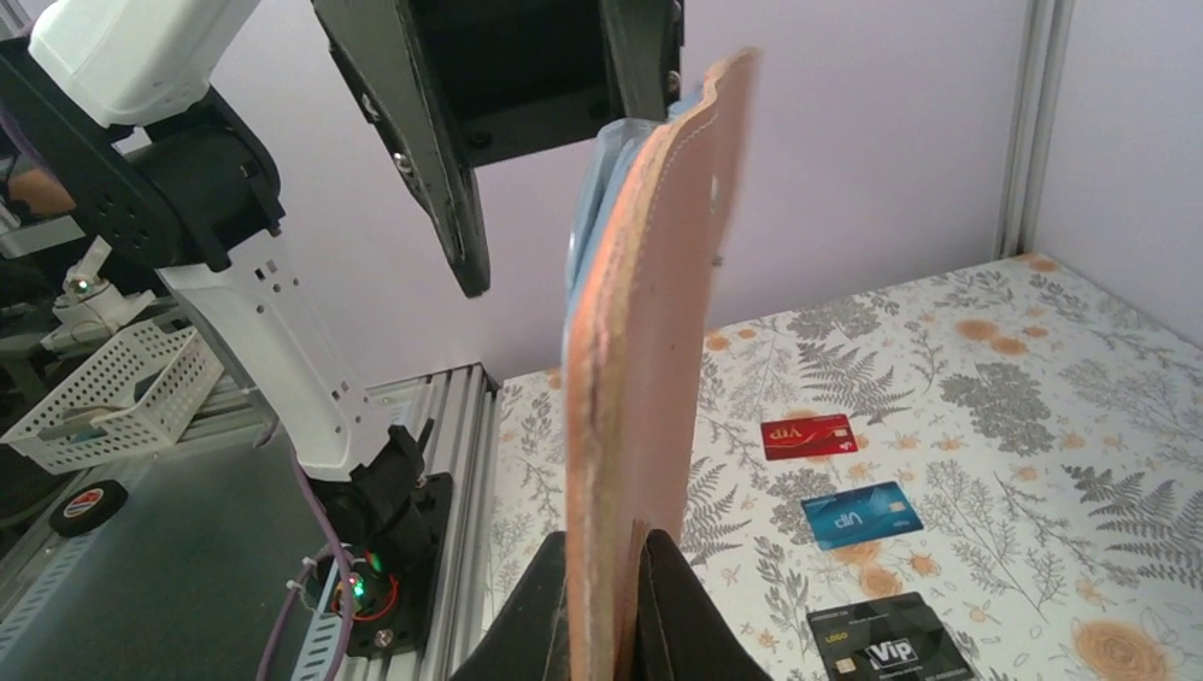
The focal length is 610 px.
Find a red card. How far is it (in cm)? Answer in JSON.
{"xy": [799, 439], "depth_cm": 60.2}
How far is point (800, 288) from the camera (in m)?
0.812
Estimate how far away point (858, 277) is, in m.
0.809
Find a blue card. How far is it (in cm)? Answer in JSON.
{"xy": [854, 517], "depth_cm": 51.6}
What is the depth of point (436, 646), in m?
0.505
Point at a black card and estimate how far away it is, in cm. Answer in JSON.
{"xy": [883, 639], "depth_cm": 42.9}
